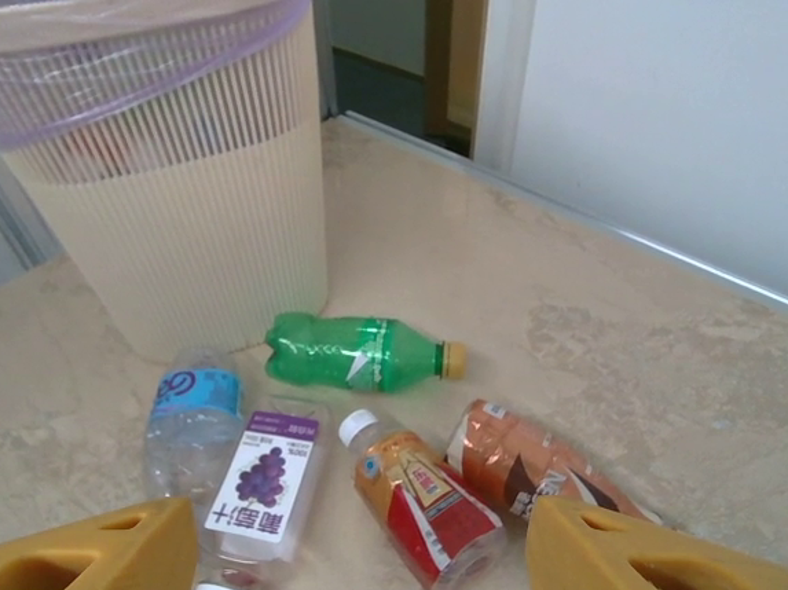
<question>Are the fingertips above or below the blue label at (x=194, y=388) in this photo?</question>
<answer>Below.</answer>
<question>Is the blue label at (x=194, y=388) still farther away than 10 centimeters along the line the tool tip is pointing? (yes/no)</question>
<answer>Yes.</answer>
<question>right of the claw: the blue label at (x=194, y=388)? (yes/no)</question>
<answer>No.</answer>
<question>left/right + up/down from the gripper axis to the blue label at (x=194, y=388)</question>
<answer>Left 12.9 centimeters, then down 15.4 centimeters.</answer>
